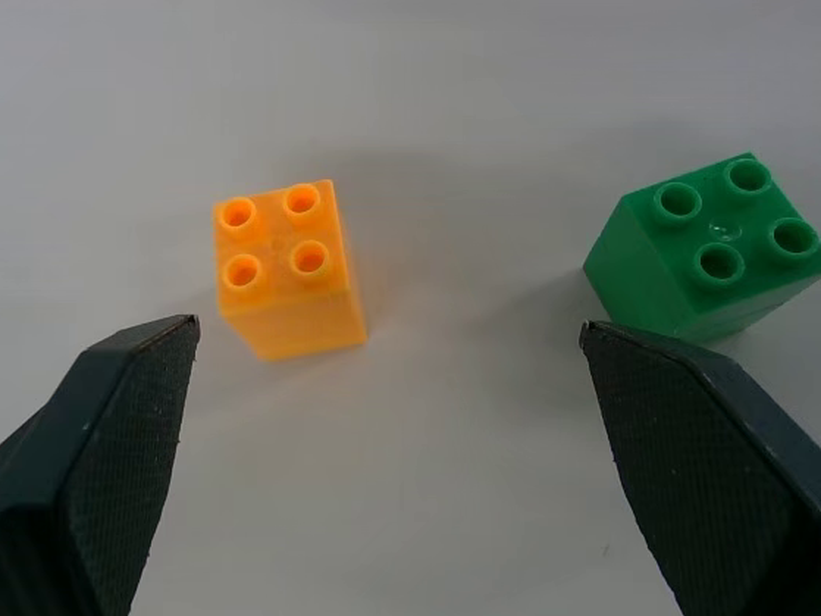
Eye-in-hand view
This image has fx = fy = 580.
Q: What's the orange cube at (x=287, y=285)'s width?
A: 33 mm
